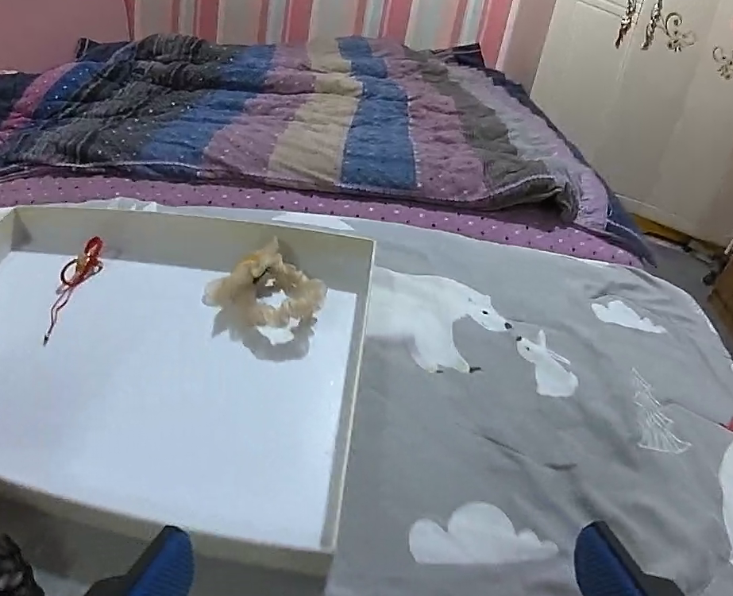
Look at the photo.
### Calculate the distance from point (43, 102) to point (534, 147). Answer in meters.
about 1.554 meters

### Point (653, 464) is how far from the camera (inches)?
about 10.8 inches

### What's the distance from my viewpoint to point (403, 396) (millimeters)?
about 296 millimeters

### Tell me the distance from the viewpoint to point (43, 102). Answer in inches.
about 49.4 inches

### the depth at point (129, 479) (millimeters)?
about 223 millimeters

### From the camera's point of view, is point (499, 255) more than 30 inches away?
no

